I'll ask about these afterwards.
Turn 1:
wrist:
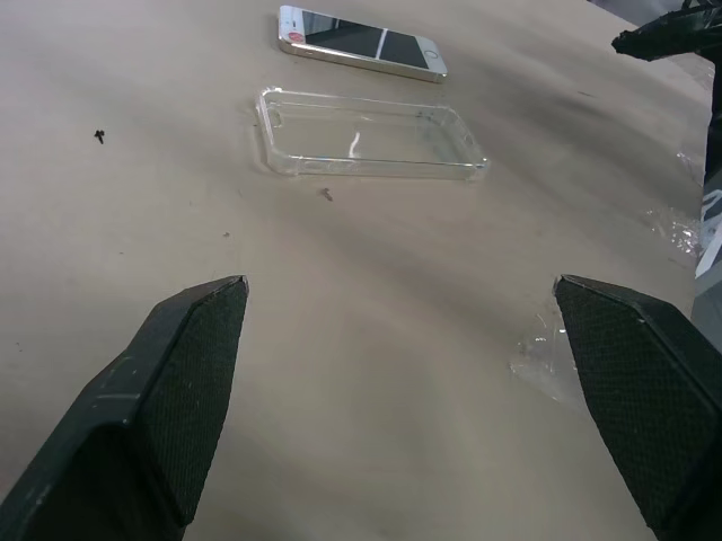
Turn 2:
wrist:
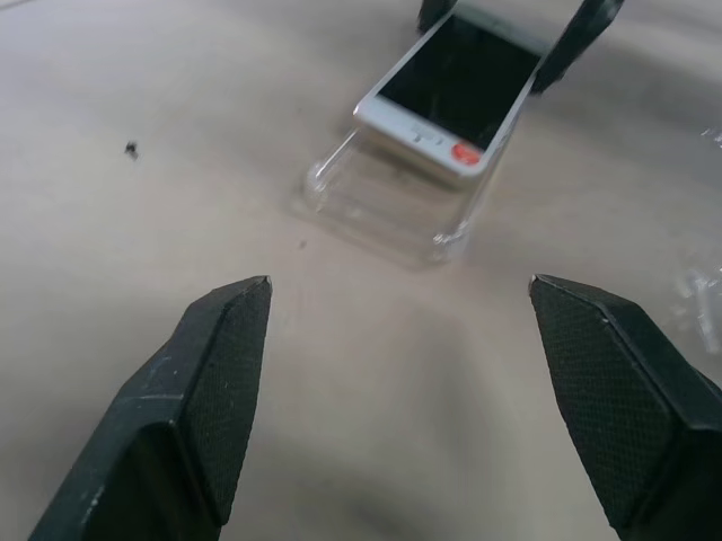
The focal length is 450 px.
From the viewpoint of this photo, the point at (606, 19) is 7.7 inches away.
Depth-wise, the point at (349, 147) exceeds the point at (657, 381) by 4.9 inches.
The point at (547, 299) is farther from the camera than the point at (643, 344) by 1.1 inches.
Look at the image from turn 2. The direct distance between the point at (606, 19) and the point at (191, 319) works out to 8.7 inches.
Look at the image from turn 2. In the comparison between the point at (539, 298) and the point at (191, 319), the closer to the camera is the point at (191, 319).
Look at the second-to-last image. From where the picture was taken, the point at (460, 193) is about 9.2 inches away.
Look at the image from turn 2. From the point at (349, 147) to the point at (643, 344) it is 5.6 inches.
